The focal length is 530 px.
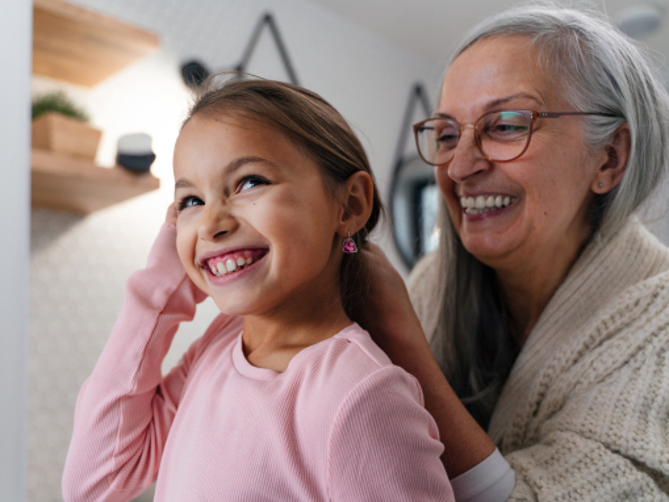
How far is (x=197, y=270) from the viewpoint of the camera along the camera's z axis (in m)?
0.48

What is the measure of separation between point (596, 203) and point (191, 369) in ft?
1.98

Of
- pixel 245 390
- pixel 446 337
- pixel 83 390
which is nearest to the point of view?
pixel 245 390

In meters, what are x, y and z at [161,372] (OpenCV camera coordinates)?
(-0.19, 0.13, 0.57)

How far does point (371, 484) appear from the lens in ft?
1.26

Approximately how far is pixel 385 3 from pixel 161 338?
0.52 m

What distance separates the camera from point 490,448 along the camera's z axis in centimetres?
55

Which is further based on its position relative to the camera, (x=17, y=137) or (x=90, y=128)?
(x=90, y=128)

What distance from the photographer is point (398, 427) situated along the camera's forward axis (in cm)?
41

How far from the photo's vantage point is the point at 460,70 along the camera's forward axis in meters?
0.72

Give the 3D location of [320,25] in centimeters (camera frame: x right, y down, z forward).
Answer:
(-2, -33, 77)

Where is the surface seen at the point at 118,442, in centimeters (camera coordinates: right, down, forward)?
(-22, 19, 53)

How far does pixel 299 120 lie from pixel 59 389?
1.75ft

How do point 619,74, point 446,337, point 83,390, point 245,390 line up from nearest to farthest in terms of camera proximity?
point 245,390
point 83,390
point 619,74
point 446,337

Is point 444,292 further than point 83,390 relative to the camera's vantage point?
Yes

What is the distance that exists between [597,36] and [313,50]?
38cm

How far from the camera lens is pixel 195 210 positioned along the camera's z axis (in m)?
0.47

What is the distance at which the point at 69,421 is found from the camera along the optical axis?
75 cm

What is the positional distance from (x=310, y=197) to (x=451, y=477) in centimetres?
32

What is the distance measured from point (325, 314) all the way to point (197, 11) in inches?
24.6

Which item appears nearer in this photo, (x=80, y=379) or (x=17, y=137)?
(x=17, y=137)

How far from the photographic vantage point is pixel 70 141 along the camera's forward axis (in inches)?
31.2

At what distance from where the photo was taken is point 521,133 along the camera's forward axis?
0.69 m
